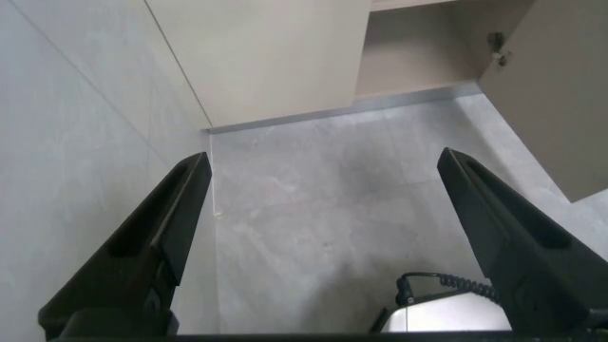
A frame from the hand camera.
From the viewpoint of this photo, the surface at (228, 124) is 31.9 inches away.
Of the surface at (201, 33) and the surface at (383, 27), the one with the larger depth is the surface at (383, 27).
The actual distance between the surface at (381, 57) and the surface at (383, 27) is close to 4.2 inches.
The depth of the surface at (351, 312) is 29.0 inches.
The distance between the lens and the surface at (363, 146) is 35.4 inches.
